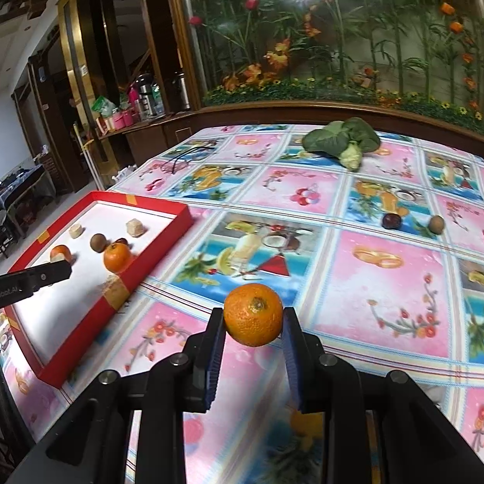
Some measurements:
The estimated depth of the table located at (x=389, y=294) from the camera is 18.0 cm.
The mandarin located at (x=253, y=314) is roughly 2.7 cm across.
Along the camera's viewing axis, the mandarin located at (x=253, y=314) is 10.2 cm out.
